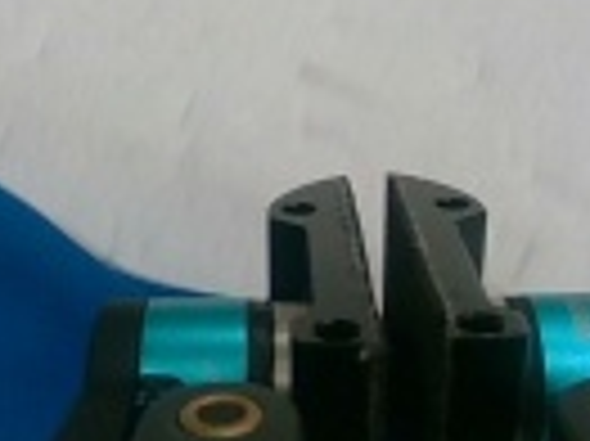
The picture puts pixel x=443, y=213 at a depth of 10 centimetres.
Pixel x=110, y=330 has a depth from the camera of 9 centimetres.
The camera sees pixel x=38, y=416 at a depth of 12 centimetres.
Behind pixel x=322, y=267, at a greater camera distance, sits pixel x=33, y=312, by 3 centimetres.
The 3D distance between pixel x=110, y=330 and pixel x=443, y=213 comes to 4 centimetres.
